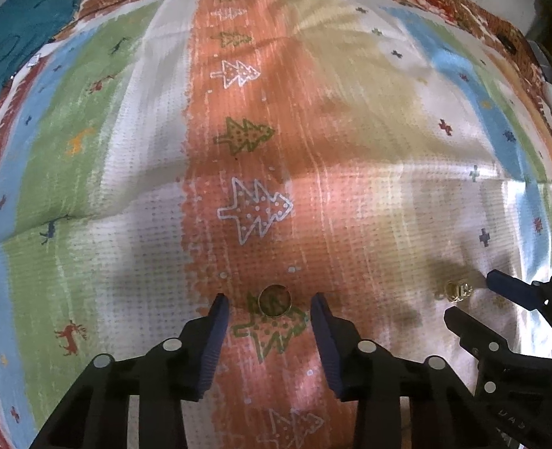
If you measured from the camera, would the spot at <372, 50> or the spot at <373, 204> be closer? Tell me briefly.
the spot at <373, 204>
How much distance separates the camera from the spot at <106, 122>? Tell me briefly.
Its depth is about 15.5 cm.
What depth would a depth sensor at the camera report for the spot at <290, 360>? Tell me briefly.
Its depth is about 12.1 cm.
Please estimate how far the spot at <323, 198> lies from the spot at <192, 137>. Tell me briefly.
About 10.0 cm, straight-line.
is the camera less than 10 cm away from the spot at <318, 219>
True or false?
False.
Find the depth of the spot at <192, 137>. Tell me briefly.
Close to 15.8 cm.
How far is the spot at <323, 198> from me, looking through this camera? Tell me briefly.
The camera is 14.4 cm from the spot at <323, 198>.
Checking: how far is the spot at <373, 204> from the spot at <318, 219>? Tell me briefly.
~4.1 cm
